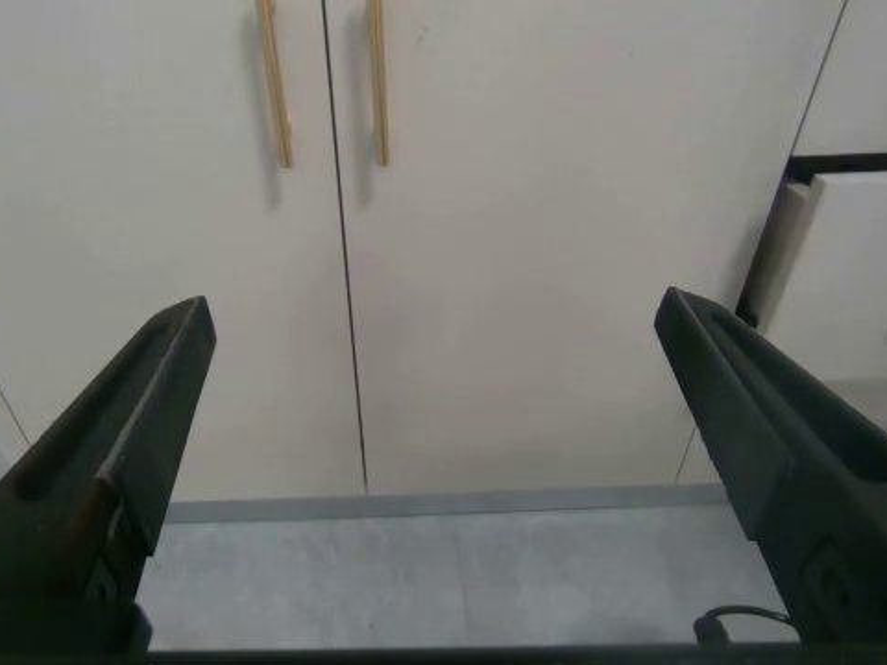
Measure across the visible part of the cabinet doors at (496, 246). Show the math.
True span ≈ 39.2 cm
Edge pixels: (350, 246), (753, 246)
Apparent span = 753 − 350 = 403 px
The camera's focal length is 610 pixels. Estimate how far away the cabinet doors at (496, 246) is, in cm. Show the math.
Distance from the camera = focal length × true span ÷ apparent span = 610 × 39.2 ÷ 403 = 59.3 cm
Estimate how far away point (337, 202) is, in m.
0.55
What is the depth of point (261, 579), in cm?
81.4
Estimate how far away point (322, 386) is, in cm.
67.9
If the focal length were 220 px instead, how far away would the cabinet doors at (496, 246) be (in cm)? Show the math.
Distance from the camera = focal length × true span ÷ apparent span = 220 × 39.2 ÷ 403 = 21.4 cm
